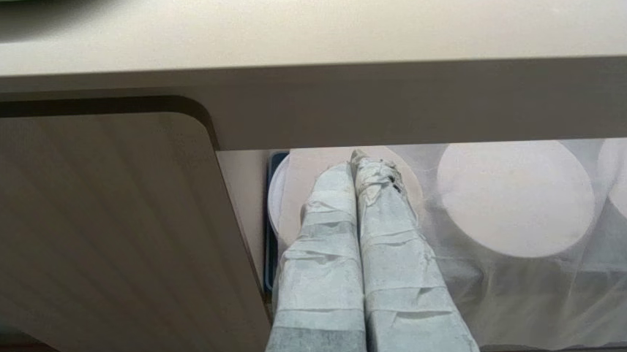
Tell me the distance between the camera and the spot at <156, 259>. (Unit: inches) around 21.3 inches
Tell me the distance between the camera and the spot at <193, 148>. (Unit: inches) around 14.7 inches
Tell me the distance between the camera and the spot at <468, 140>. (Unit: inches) around 15.8 inches
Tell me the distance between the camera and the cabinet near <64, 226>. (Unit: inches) around 18.6 inches
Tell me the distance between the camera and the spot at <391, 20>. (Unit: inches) around 13.0 inches
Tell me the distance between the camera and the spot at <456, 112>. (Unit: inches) around 14.2 inches
